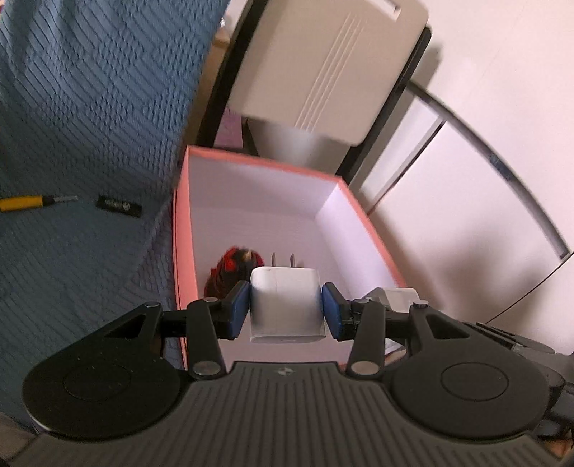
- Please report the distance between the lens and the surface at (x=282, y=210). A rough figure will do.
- Estimated at 55 centimetres.
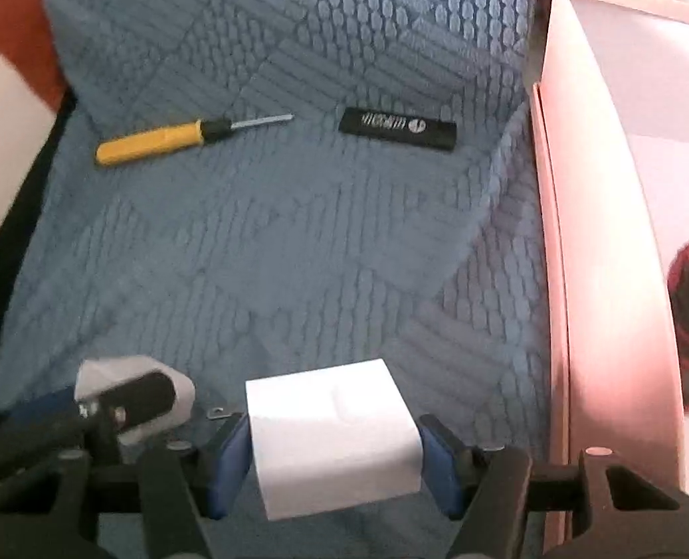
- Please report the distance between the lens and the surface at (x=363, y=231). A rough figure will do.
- Estimated at 28 centimetres.
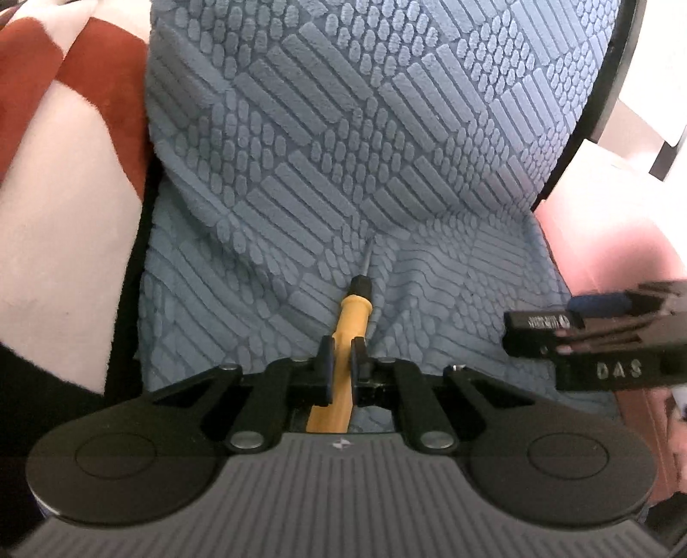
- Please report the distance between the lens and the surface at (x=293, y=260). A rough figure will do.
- Estimated at 22 centimetres.
